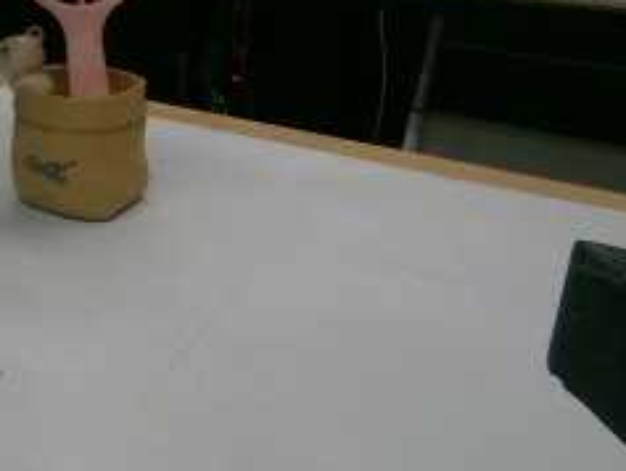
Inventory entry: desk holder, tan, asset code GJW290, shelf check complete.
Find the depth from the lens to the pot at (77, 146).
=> 304 millimeters
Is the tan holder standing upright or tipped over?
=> Standing upright
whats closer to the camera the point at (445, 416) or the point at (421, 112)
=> the point at (445, 416)
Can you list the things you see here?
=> A tan sack-shaped holder with a little bear figure and a pink object in it, a dark object at the right edge, and a white tabletop with a wood-coloured rim.
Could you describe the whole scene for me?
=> A mostly bare white table with a wood-coloured edge fills the view, with a tan sack-shaped holder at the upper left and a dark object poking in from the right. Beyond the table it is very dark, with a small red light and some thin cables showing.
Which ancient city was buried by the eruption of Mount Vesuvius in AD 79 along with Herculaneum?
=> Pompeii
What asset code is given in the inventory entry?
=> GJW290
